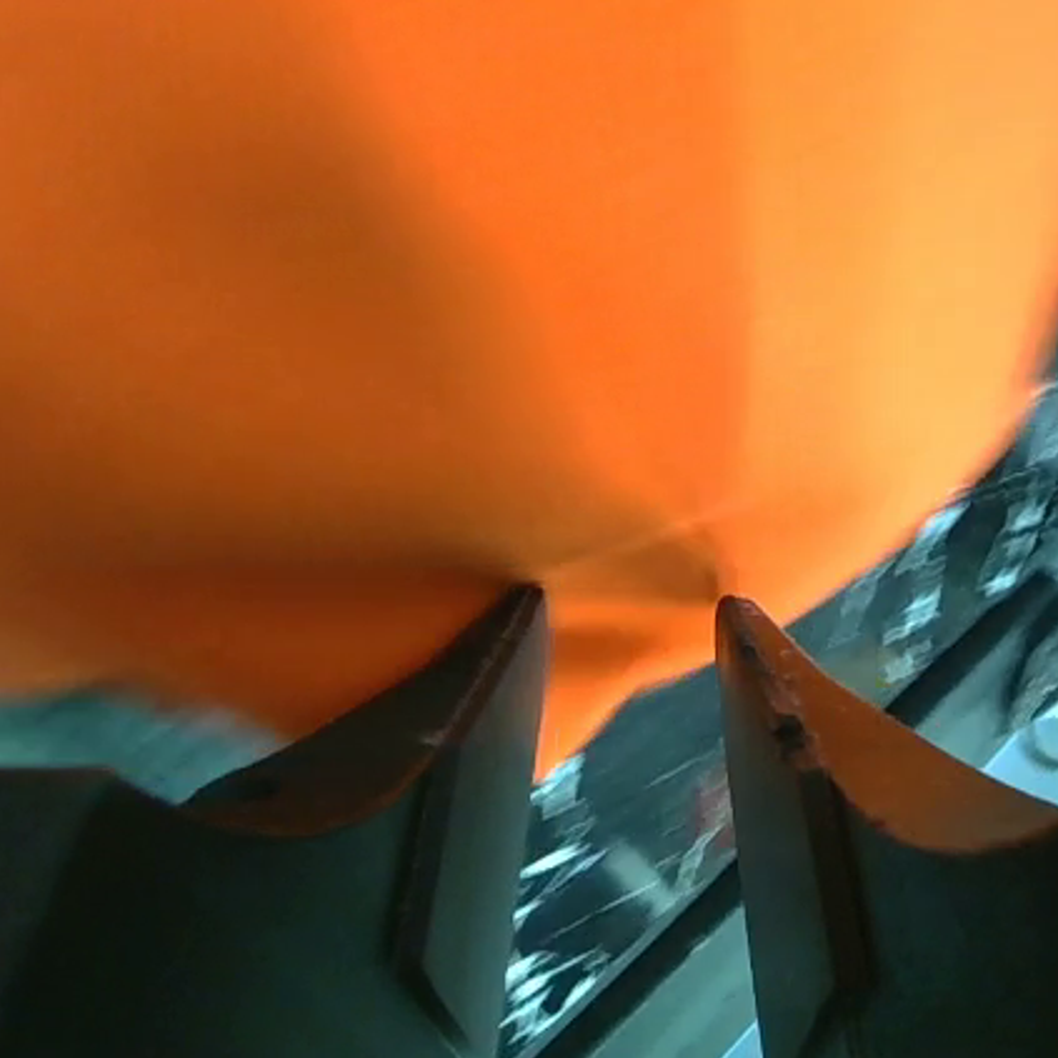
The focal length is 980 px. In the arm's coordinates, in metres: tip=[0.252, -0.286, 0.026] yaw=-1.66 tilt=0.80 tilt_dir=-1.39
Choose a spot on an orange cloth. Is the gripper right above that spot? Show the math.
Orange cloth: pixel (338, 261)
Spot straight below the gripper: (577, 586)
Gap right in the image ≈ -0.029 m
Gap up in the image ≈ 0.064 m
Image right, in the arm's axes = (cos(yaw), sin(yaw)) = (cos(-1.66), sin(-1.66)) = (-0.089, -0.996)
Image up, in the arm's axes = (-sin(yaw), cos(yaw)) = (0.996, -0.089)
Move = gap right × image right + gap up × image up = -0.029 × (-0.089, -0.996) + 0.064 × (0.996, -0.089) = (0.066, 0.023) m
Goal = tip + move = (0.252, -0.286) + (0.066, 0.023) = (0.318, -0.263) m
Distance to move = √(0.066² + 0.023²) = 0.070 m
Lined up (within 0.02 m)? 0.070 ≥ 0.02, so no
